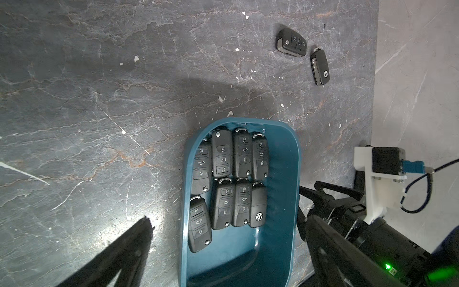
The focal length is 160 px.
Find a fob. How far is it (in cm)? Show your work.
Pixel: (199, 232)
Edge pixels: (200, 196), (200, 250)
Size in pixels = 250 − 196 = 54 px
Physical size ≈ 6.5 cm
Distance = focal length × physical size ÷ size in pixels = 160 × 6.5 ÷ 54 = 19.3 cm
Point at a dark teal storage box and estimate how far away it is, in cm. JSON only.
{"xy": [247, 256], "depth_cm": 27.4}
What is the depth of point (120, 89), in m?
0.175
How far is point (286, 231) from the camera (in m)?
0.241
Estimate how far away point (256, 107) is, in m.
0.269
